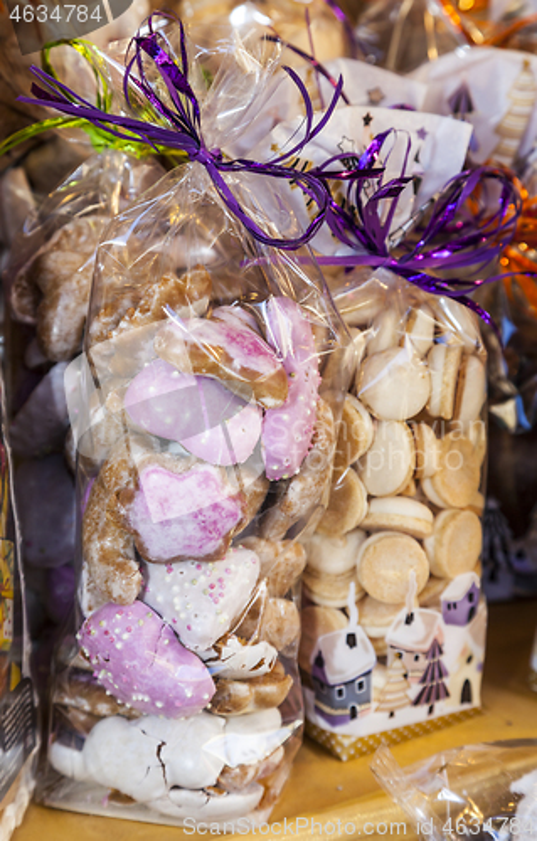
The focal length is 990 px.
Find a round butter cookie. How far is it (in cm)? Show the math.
Location: (394, 384)
Endpoints: (382, 419), (406, 347)
Size in the image = sqrt((406 - 382)**2 + (419 - 347)**2) = 76 px
Physical size ~ 3.2 cm
Distance = focal length * physical size / size in the image = 990 * 3.2 / 76 = 41.7 cm
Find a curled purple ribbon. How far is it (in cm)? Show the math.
Location: (192, 133)
Endpoints: (31, 69), (327, 194)
Size in the image = sqrt((327 - 31)**2 + (194 - 69)**2) = 321 px
Physical size ~ 12.0 cm
Distance = focal length * physical size / size in the image = 990 * 12.0 / 321 = 37.0 cm
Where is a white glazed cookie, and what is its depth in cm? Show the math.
Location: (202, 594)
Endpoints: (155, 609), (258, 574)
Size in the image = sqrt((258 - 155)**2 + (609 - 574)**2) = 109 px
Physical size ~ 3.9 cm
Distance = focal length * physical size / size in the image = 990 * 3.9 / 109 = 35.4 cm
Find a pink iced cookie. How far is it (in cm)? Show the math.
Location: (302, 391)
Endpoints: (287, 476), (293, 301)
Size in the image = sqrt((293 - 287)**2 + (476 - 301)**2) = 175 px
Physical size ~ 6.5 cm
Distance = focal length * physical size / size in the image = 990 * 6.5 / 175 = 36.8 cm
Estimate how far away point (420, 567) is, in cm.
42.9
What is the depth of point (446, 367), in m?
0.43
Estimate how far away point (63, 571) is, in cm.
44.0
